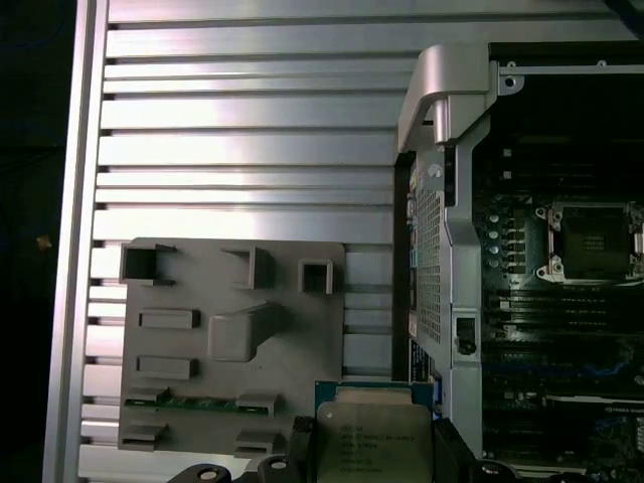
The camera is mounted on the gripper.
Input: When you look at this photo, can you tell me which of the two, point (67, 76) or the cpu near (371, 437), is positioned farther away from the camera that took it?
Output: Point (67, 76)
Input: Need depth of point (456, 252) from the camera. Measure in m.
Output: ~0.219m
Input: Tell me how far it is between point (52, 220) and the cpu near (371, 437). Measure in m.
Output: ~1.350m
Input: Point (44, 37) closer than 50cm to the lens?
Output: No
